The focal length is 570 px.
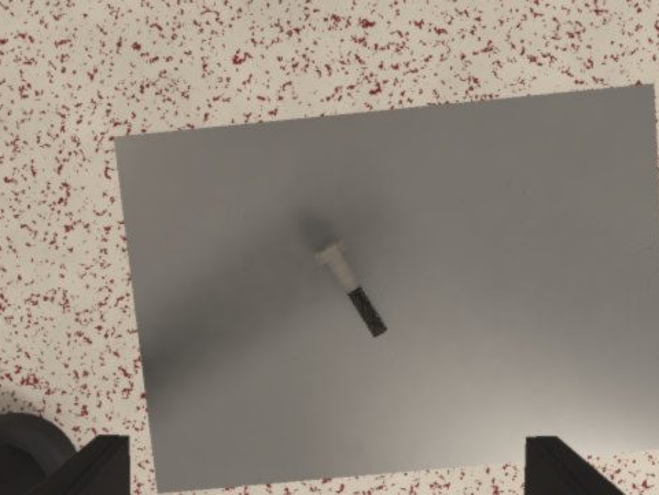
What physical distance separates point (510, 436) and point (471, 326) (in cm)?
8.3

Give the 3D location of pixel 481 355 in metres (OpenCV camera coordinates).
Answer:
(0.106, 0.075, 0.398)

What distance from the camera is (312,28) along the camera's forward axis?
0.383 metres

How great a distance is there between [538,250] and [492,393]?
4.12 inches

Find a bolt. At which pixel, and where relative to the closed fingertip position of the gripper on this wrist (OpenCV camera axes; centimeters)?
(350, 286), offset (1.5, -2.3, 25.8)

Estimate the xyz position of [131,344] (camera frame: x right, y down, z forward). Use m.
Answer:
(-0.139, 0.068, 0.402)

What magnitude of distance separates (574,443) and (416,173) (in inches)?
8.64

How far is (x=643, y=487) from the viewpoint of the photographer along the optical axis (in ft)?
1.323

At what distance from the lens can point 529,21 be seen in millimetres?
380

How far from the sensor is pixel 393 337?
1.306 ft

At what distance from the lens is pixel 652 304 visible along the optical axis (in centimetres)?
39.3

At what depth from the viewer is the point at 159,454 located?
40.7 cm

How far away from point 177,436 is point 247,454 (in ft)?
0.168

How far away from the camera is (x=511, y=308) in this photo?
1.296ft

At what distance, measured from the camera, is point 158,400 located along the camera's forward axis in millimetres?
404
